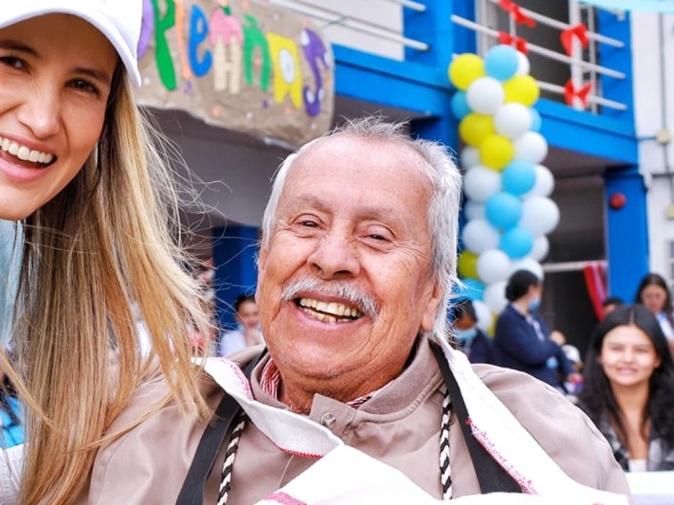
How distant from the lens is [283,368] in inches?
86.4

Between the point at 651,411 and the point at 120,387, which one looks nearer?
the point at 120,387

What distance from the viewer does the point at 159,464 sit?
2.06m

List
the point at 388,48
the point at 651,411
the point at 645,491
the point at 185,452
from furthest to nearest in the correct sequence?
the point at 388,48 → the point at 651,411 → the point at 645,491 → the point at 185,452

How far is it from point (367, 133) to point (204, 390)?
0.49 meters

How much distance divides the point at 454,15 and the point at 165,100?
4391 millimetres

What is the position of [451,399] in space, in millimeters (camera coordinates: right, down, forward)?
(167, 216, 2117)

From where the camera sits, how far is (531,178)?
33.5ft

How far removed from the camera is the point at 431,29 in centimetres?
1079

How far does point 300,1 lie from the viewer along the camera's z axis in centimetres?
922

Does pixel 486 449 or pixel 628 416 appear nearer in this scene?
pixel 486 449

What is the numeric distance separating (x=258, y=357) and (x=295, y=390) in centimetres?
13

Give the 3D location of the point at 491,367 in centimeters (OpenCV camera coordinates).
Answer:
(24, 18, 230)

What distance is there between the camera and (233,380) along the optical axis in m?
2.16

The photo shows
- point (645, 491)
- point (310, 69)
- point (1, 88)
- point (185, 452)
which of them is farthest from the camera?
point (310, 69)

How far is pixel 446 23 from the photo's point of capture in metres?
10.8

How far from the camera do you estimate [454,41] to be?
39.4 ft

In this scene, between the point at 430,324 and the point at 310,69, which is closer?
the point at 430,324

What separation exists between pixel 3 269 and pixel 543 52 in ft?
31.4

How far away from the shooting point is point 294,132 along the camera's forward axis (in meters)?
8.89

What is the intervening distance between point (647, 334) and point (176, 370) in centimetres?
355

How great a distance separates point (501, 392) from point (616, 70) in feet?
40.1

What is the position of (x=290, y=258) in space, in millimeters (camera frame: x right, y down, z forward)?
(-72, 9, 2201)
